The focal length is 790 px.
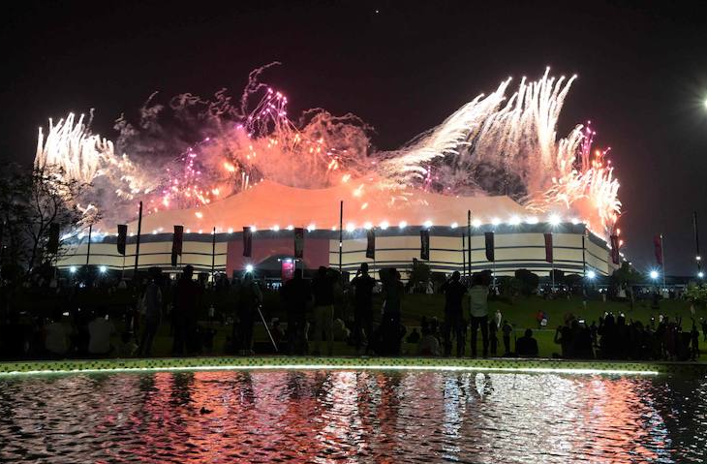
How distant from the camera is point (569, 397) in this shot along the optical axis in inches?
512

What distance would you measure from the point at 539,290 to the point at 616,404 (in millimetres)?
44631

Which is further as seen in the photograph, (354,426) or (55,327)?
(55,327)

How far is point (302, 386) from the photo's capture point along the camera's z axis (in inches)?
568

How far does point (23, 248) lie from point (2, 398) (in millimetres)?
32800

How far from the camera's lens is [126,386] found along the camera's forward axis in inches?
562

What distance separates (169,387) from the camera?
14040 millimetres

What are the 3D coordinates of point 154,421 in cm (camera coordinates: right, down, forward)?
(-239, 227, 973)

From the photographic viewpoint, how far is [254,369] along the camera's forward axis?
18765mm

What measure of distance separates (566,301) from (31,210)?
30860mm

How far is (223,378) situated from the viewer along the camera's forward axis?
638 inches

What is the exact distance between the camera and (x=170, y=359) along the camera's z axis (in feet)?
61.5

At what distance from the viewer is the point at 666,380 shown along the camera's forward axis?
54.2 ft

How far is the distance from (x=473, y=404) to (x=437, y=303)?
31.5 m

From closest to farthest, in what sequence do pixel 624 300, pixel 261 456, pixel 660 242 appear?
pixel 261 456 → pixel 624 300 → pixel 660 242

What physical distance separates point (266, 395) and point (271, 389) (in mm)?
976

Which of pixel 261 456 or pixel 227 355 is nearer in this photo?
pixel 261 456

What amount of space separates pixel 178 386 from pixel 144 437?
5.96m

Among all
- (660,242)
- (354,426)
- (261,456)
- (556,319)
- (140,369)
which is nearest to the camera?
(261,456)

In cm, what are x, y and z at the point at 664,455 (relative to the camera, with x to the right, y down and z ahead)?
(296, 212, 769)

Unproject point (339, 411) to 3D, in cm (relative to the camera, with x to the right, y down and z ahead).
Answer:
(-19, 239, 1080)

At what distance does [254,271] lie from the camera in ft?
237
